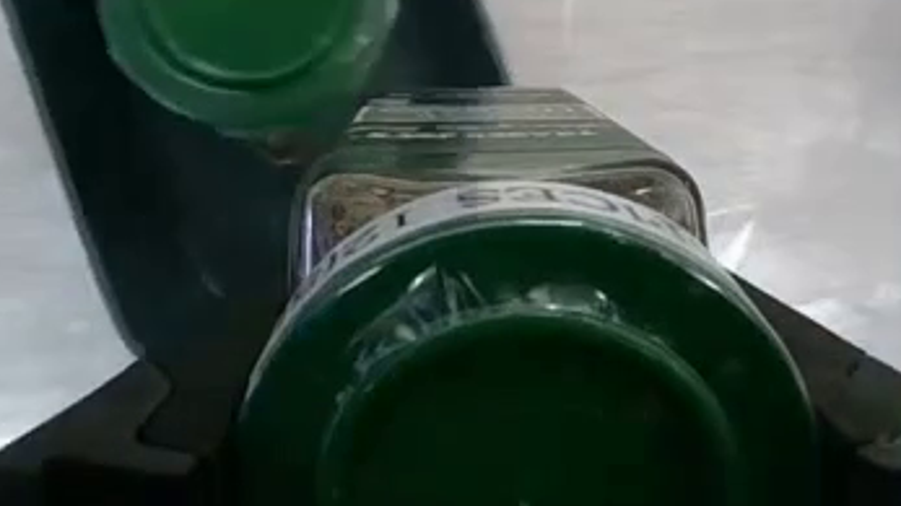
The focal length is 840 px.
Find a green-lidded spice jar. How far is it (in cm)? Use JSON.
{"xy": [530, 424], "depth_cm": 6.4}
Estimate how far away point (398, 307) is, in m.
0.064
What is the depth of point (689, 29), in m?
0.254
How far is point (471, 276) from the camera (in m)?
0.065
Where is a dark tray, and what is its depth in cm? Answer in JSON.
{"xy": [177, 195], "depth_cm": 22.7}
